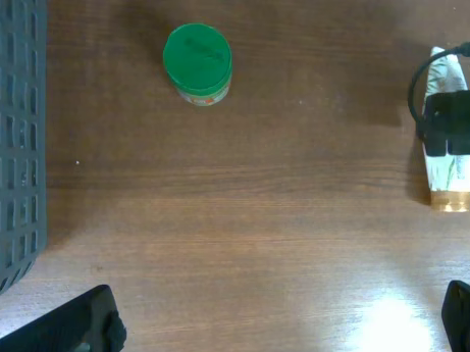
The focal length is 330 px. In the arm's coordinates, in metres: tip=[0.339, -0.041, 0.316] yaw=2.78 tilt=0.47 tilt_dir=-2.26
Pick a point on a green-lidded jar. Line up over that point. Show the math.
Green-lidded jar: at (196, 51)
Where the gripper would land: (239, 208)
Offset right in the picture: about -0.046 m
Offset up in the picture: about 0.160 m
Picture right, in the arm's axes = (cos(yaw), sin(yaw)) = (cos(2.78), sin(2.78)) = (-0.935, 0.354)
Picture up, in the arm's axes = (-sin(yaw), cos(yaw)) = (-0.354, -0.935)
Move = offset right * picture right + offset up * picture up = -0.046 * (-0.935, 0.354) + 0.160 * (-0.354, -0.935) = (-0.014, -0.166) m
New position = tip + move = (0.339, -0.041) + (-0.014, -0.166) = (0.325, -0.207) m
Length of the move = sqrt((-0.014)^2 + (-0.166)^2) = 0.167 m
Lined up to begin with (within 0.02 m)? 0.167 >= 0.02, so no
